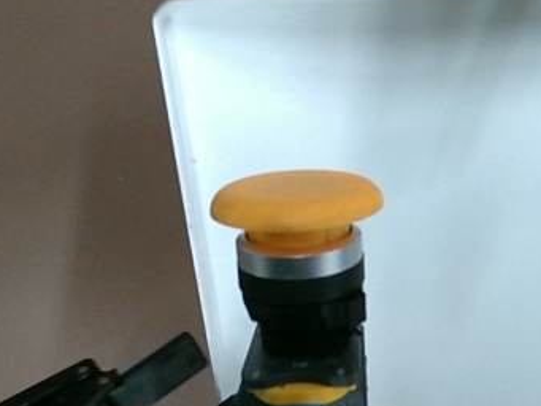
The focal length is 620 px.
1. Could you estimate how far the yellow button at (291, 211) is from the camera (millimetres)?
130 millimetres
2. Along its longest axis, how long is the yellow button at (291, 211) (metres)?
0.037 metres
